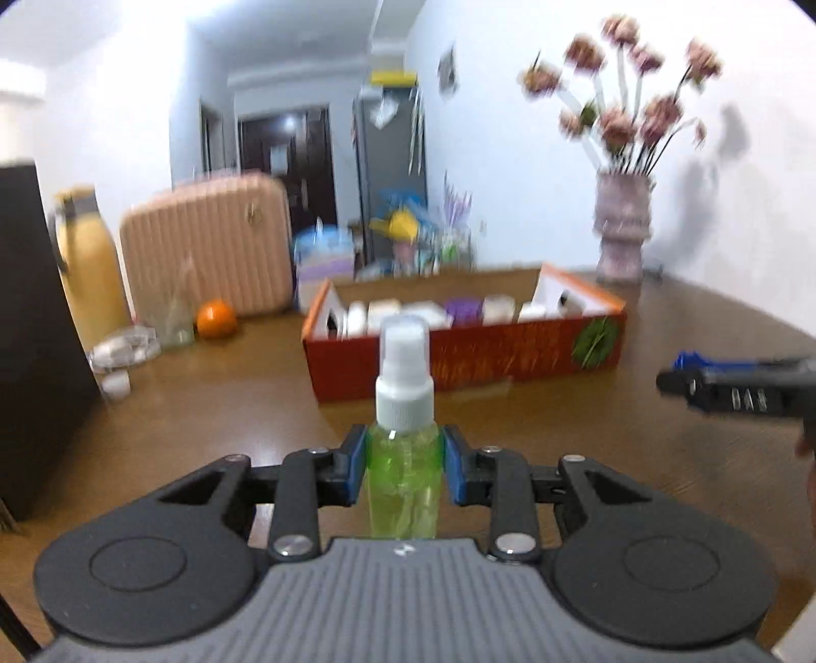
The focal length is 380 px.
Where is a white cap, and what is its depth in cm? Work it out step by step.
Pixel: (403, 383)
Endpoints: (404, 315), (404, 432)
Size in pixels = 432 - 315 = 117 px
Physical size: about 4.0 cm
Depth = focal length * physical size / size in pixels = 380 * 4.0 / 117 = 13.0 cm
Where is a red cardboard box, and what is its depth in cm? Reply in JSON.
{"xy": [551, 346], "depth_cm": 35.8}
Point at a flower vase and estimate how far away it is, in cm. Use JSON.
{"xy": [625, 194], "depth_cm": 65.0}
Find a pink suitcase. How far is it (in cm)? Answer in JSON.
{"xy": [228, 229], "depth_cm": 54.9}
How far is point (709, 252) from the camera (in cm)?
65.7
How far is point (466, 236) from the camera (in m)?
2.255
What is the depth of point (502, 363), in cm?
36.0
